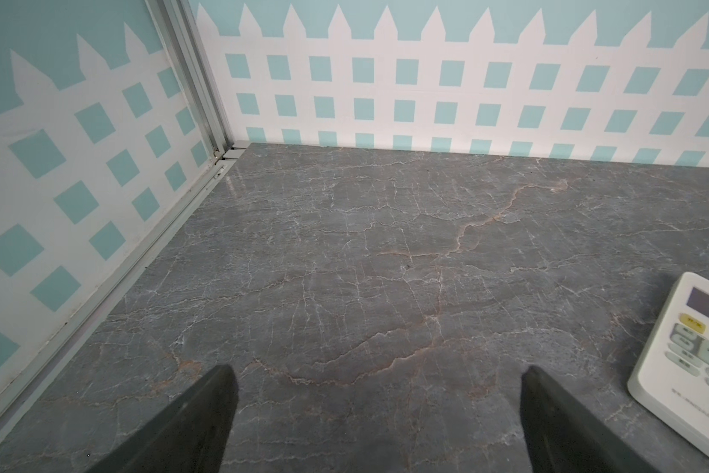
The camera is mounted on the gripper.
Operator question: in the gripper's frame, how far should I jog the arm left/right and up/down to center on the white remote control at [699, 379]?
right 203 mm; down 75 mm

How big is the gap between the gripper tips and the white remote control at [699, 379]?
about 223 mm

